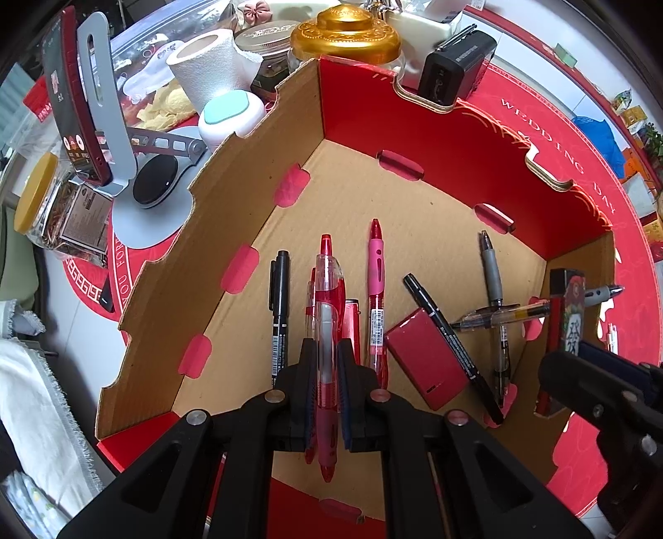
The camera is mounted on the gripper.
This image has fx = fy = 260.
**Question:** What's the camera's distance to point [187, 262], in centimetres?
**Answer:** About 12.8 centimetres

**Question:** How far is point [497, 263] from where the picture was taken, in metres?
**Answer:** About 0.174 metres

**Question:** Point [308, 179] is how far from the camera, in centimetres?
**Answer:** About 19.5 centimetres

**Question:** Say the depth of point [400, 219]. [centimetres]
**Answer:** About 18.4 centimetres

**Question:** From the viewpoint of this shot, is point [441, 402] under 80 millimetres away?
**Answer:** No

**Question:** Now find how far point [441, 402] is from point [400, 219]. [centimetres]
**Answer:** About 13.8 centimetres

